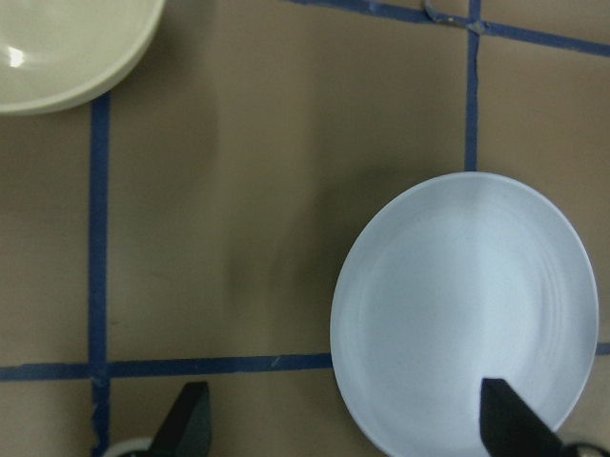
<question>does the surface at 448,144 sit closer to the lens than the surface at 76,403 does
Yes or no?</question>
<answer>No</answer>
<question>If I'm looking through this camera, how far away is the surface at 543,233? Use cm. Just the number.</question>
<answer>31.5</answer>
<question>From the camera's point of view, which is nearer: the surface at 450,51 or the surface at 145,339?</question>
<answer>surface at 145,339</answer>
